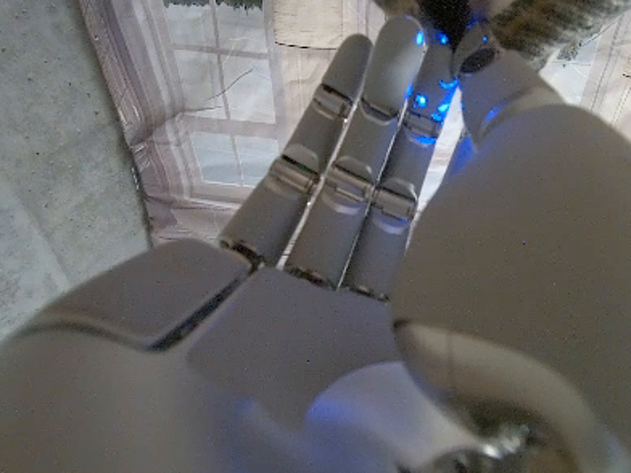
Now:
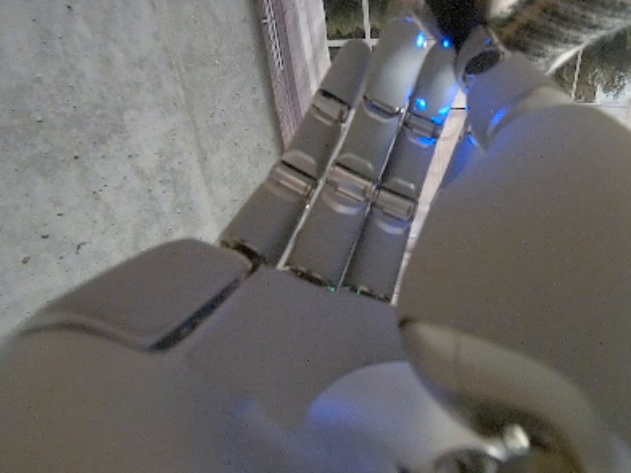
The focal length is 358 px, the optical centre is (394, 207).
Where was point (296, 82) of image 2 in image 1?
[114, 4]
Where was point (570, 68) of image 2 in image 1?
hidden
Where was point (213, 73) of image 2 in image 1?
out of view
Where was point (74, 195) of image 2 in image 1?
out of view
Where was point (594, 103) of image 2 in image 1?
hidden
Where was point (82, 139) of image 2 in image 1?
out of view
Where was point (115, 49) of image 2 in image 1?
out of view
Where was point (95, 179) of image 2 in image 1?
out of view
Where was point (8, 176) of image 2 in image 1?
out of view
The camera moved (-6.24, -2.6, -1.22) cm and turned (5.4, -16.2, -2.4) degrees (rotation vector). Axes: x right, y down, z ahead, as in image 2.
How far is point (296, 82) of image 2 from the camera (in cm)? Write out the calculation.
Same point in image 1: (114, 4)
Lens distortion: small, but non-square pixels can throw off triangulation
Estimated depth ≈ 72.0 cm
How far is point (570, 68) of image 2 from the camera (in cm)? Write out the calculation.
Same point in image 1: hidden, so can't triangulate
Estimated depth ≈ 56.4 cm
